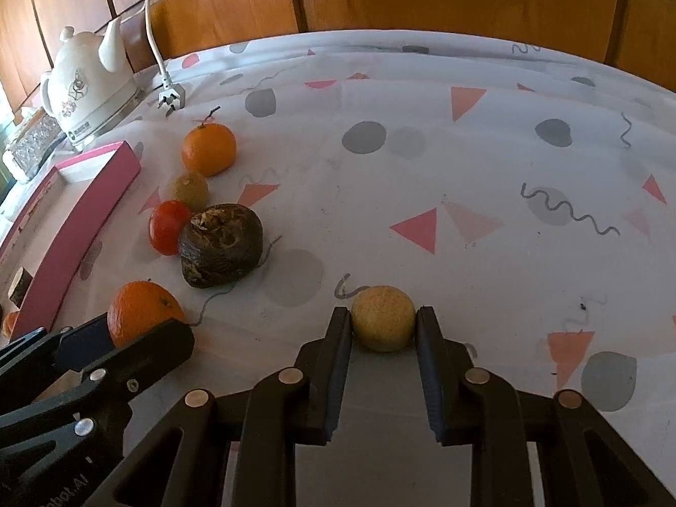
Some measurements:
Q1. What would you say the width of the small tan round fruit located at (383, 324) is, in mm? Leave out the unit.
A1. 23

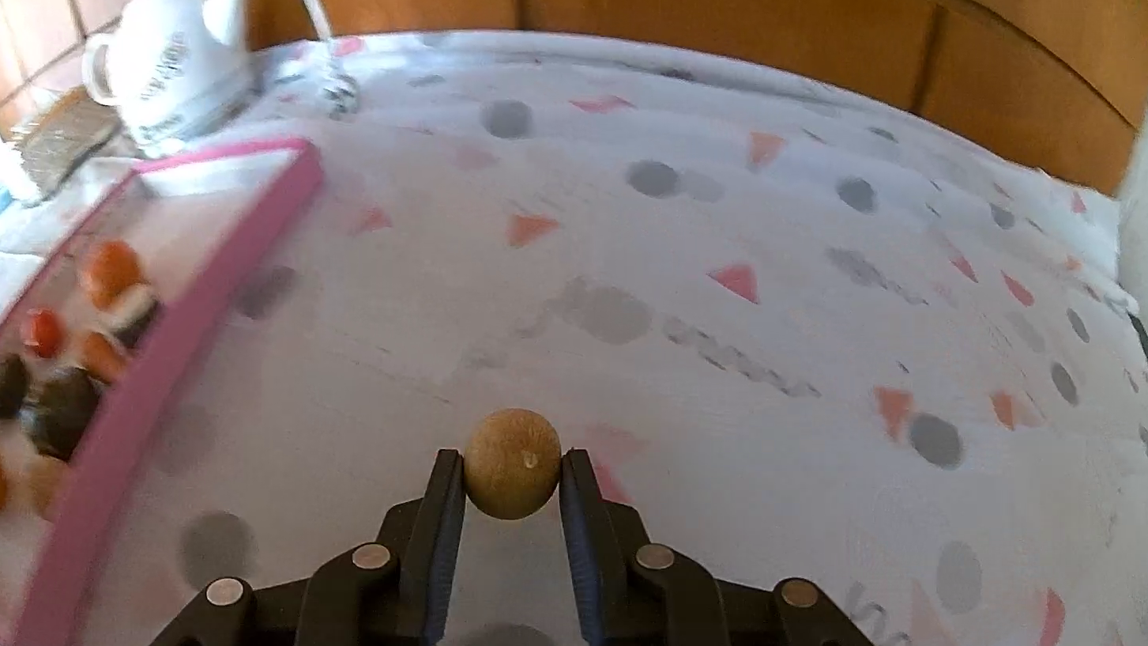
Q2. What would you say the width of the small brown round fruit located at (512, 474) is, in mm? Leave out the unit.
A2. 23

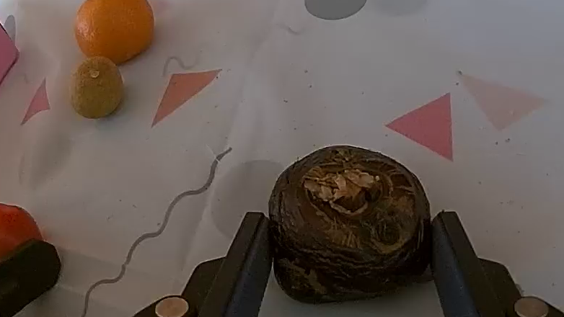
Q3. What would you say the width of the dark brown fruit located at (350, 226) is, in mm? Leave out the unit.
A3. 42

